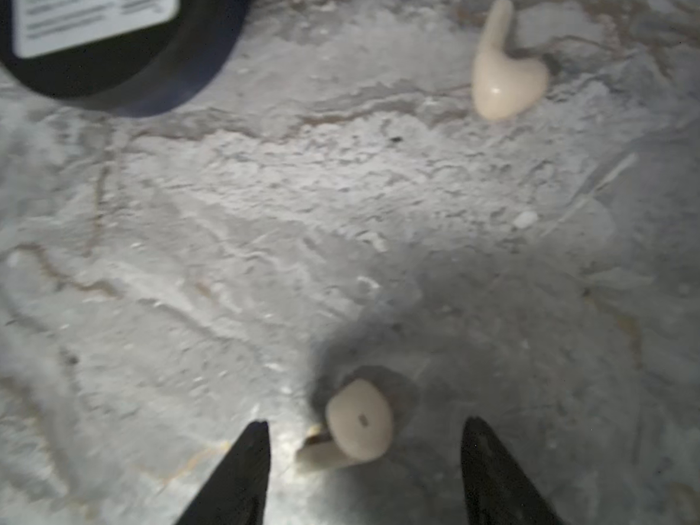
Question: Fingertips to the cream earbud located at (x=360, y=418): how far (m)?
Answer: 0.007 m.

